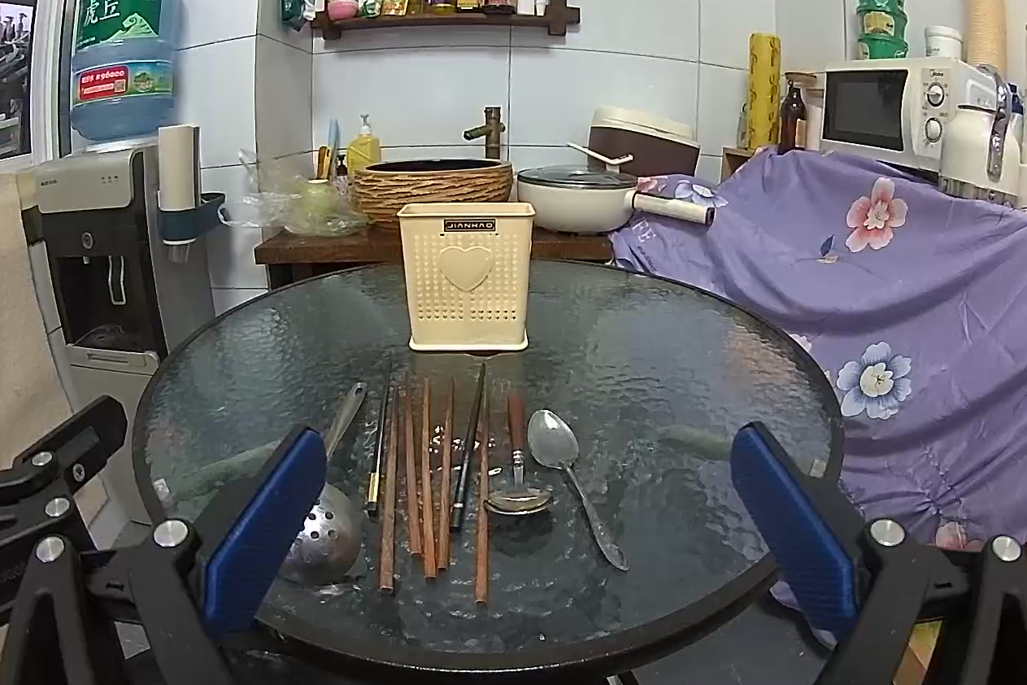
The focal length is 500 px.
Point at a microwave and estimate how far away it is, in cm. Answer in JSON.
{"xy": [885, 110], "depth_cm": 87.2}
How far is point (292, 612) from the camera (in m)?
0.219
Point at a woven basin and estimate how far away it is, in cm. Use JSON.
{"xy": [385, 187], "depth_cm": 105.6}
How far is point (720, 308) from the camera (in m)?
0.708
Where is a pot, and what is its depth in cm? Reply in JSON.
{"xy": [569, 198], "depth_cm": 106.2}
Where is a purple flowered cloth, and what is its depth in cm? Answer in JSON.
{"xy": [935, 297], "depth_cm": 60.7}
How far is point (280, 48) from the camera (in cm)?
106.9
